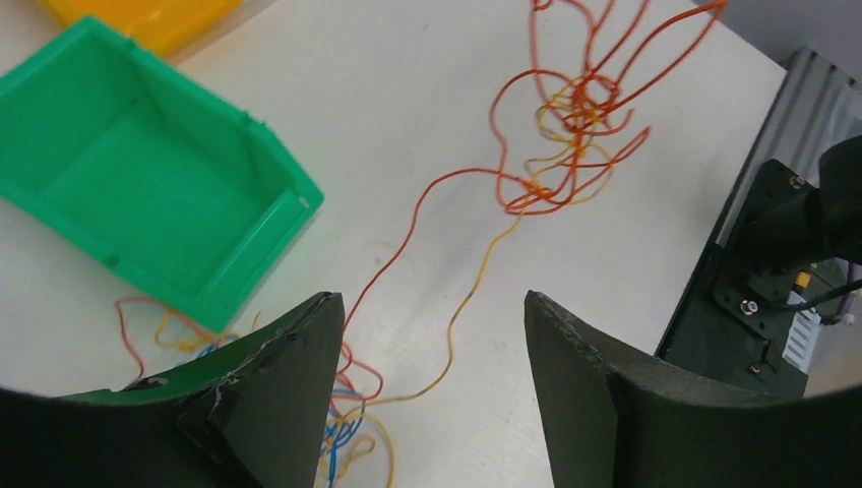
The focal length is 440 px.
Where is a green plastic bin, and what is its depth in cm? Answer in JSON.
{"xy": [166, 182], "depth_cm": 33.2}
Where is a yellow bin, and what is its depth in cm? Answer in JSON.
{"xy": [163, 22], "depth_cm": 32.6}
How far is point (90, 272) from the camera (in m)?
0.30
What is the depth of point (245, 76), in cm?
37.3
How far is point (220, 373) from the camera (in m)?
0.08
